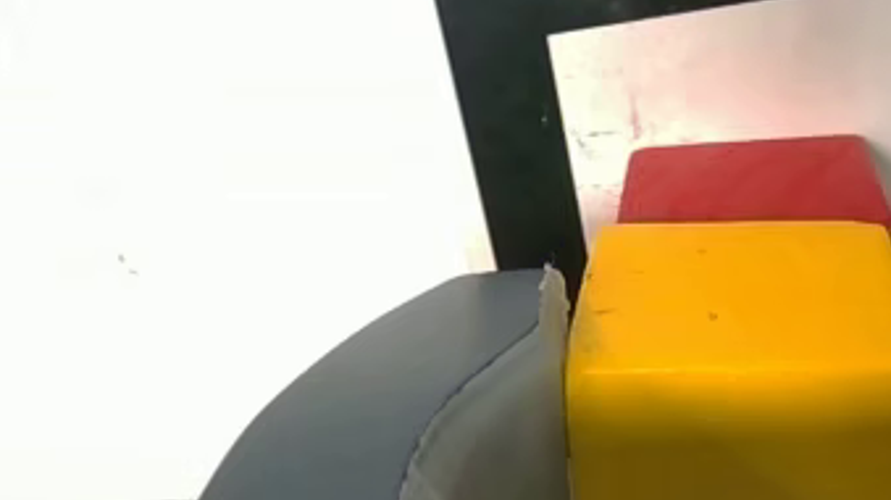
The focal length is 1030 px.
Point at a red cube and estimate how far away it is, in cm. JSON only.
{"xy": [755, 177], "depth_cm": 16.8}
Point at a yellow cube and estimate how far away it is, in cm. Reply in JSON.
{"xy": [745, 422], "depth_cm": 11.9}
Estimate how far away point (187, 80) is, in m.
0.189
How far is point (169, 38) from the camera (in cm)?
18.5
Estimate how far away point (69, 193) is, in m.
0.204
